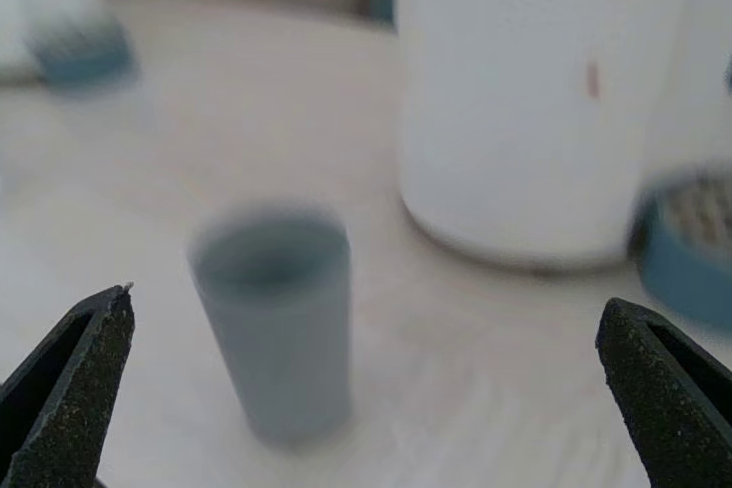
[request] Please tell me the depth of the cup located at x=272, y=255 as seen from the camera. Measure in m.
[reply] 0.344 m
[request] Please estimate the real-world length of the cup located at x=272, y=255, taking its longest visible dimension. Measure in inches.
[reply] 5.1 in
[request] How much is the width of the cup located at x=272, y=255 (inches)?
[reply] 2.6 in
